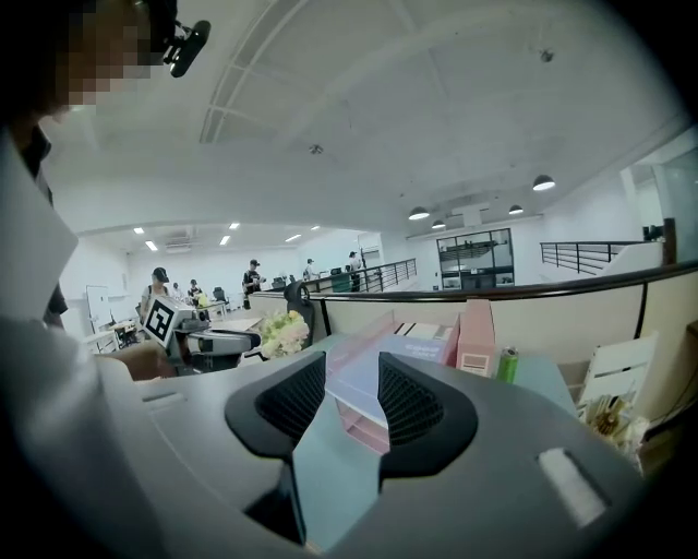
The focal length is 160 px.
what depth is point (407, 125) at
Answer in meters. Answer: Approximately 2.26 m.
which of point (284, 204) and point (233, 212) does the camera see from farther away Answer: Point (284, 204).
Checking: how far is point (471, 224) from point (274, 352)? Answer in meters. Answer: Approximately 6.80 m.
